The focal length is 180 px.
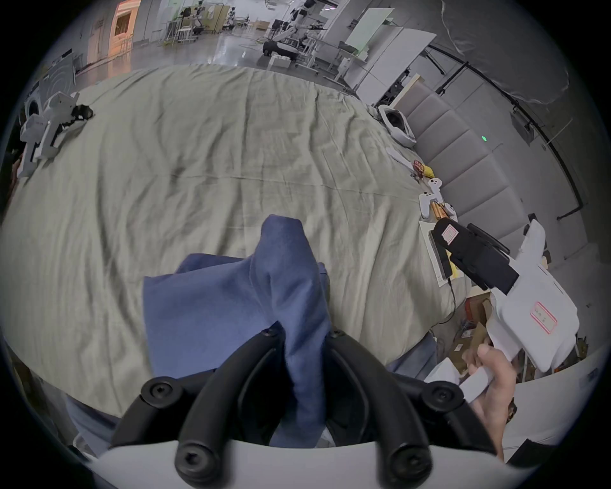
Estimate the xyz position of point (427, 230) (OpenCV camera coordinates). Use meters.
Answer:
(0.393, -0.050, 0.495)

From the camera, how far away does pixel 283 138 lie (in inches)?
14.76

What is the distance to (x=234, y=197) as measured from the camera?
26.5cm

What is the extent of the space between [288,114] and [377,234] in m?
0.415

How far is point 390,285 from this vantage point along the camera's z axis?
33.4 cm

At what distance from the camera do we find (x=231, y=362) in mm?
64

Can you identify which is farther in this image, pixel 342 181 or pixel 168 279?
pixel 342 181

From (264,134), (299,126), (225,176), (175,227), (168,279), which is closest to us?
(168,279)

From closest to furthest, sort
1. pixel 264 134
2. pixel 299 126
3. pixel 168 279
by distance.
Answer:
pixel 168 279 < pixel 264 134 < pixel 299 126

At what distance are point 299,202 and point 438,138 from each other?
87.4 centimetres

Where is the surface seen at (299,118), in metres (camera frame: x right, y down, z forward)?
(-0.018, -0.367, 0.441)

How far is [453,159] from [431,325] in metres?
0.747

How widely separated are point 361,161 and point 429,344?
524 millimetres

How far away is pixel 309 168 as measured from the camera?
0.364m

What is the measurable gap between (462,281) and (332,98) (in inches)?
37.51

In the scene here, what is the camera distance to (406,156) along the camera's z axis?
26.59 inches

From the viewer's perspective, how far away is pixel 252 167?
0.302 m

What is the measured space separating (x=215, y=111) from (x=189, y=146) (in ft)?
0.503

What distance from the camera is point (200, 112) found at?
0.306 meters

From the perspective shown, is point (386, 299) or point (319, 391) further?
point (386, 299)

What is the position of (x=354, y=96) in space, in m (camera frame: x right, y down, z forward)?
(0.905, -2.729, 2.485)

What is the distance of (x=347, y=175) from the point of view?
16.27 inches
